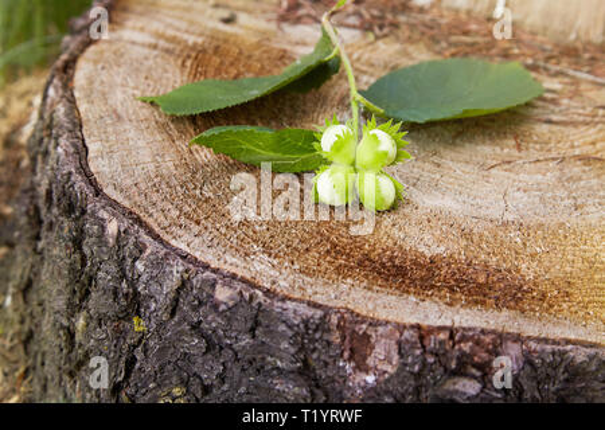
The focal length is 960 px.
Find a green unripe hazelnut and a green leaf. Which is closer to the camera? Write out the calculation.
Green unripe hazelnut: at (375, 191), depth: about 35.9 cm
Green leaf: at (249, 86), depth: about 41.9 cm
Comparison: 35.9 < 41.9
Closer to the camera: green unripe hazelnut
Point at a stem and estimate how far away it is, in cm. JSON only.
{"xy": [346, 66], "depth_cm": 40.8}
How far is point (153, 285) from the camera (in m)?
0.36
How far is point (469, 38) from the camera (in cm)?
51.9
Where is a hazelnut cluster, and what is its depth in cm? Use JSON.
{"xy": [359, 164], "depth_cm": 35.8}
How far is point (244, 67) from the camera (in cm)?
46.3
